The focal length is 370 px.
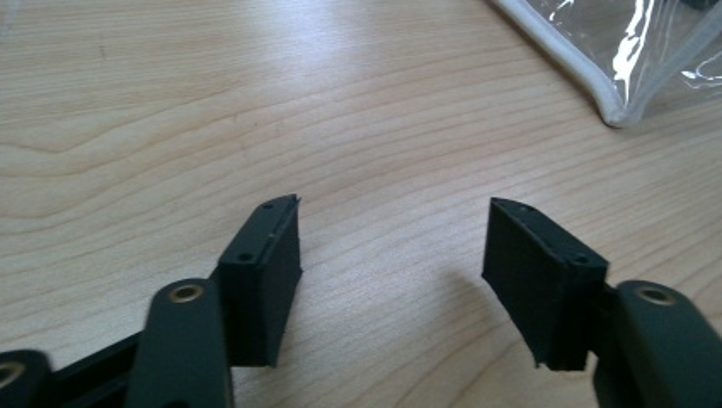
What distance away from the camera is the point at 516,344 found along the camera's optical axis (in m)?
0.102

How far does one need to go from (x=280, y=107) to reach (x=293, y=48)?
1.43 inches

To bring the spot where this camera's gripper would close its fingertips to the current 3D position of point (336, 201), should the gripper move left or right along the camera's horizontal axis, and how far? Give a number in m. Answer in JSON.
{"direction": "left", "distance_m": 0.018}

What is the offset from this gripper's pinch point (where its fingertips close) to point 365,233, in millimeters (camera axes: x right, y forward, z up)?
(-8, 3, -2)

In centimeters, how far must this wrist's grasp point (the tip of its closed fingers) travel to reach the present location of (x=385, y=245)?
0.6

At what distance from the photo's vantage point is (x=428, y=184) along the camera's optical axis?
0.422 feet

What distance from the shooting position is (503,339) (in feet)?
0.337

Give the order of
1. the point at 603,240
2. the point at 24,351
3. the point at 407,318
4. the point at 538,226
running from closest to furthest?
the point at 24,351, the point at 538,226, the point at 407,318, the point at 603,240

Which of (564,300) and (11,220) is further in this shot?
(11,220)

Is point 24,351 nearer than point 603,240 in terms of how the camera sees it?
Yes

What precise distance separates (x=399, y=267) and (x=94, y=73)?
0.449ft

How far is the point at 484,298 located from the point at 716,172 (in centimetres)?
11.8

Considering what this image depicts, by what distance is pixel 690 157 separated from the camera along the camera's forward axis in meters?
0.149

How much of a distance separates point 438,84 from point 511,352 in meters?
0.108

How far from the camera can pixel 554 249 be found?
70mm

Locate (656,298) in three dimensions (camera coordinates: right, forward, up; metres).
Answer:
(0.050, 0.062, -0.016)

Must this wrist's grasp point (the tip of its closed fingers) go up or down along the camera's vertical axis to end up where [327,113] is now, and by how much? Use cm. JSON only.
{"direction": "up", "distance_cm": 4.3}

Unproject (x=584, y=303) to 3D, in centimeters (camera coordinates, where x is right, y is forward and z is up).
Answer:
(4.1, 6.7, -1.8)

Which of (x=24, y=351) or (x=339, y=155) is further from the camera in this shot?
(x=339, y=155)

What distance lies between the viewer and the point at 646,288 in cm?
6.3

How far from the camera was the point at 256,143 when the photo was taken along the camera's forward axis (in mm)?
131

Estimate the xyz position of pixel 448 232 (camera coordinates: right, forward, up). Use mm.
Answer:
(28, 119, -9)

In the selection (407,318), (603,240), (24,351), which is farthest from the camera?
(603,240)

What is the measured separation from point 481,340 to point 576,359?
3.4cm

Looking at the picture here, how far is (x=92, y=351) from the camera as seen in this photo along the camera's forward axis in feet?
0.300

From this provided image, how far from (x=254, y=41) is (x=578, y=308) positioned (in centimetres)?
15.5

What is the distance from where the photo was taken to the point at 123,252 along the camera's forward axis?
4.15 inches
